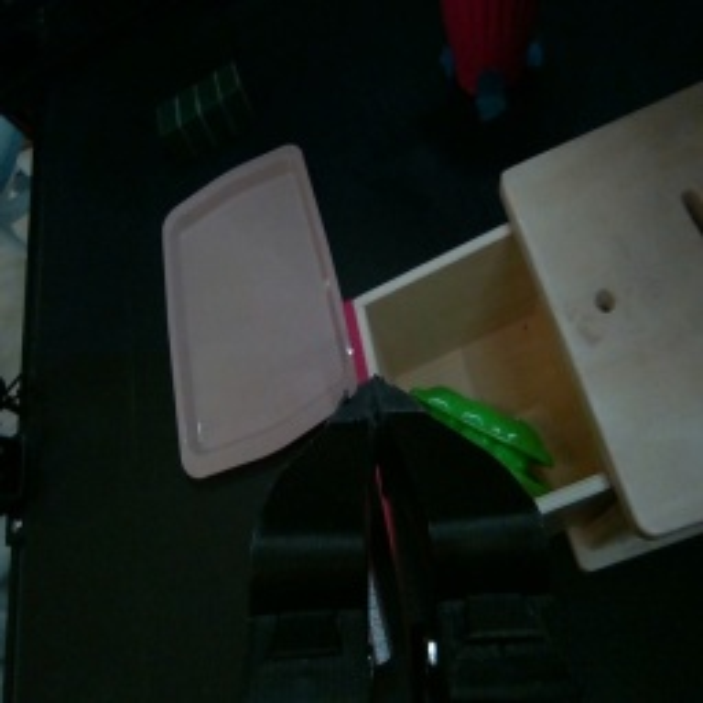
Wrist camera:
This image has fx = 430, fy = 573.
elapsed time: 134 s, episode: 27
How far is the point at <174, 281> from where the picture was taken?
441 mm
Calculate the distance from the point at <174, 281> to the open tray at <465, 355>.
297 mm
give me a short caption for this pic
gripper over an open wooden drawer
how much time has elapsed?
134 s
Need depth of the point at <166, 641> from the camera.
333 mm
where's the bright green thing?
it's inside the open wooden drawer.
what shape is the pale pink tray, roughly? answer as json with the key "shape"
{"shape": "rounded rectangle"}
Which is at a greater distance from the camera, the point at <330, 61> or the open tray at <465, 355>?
the point at <330, 61>
